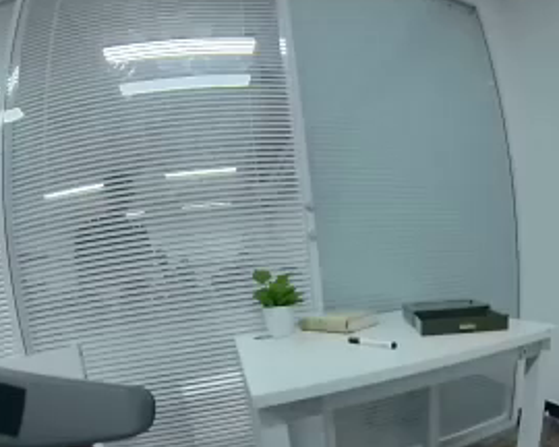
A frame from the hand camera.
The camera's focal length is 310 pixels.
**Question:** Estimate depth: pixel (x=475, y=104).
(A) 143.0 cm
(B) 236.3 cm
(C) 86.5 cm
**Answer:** A

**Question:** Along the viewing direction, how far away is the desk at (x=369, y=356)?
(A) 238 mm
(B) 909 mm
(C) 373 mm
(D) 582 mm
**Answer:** D

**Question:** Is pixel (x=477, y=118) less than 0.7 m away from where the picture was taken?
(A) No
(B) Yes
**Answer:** A

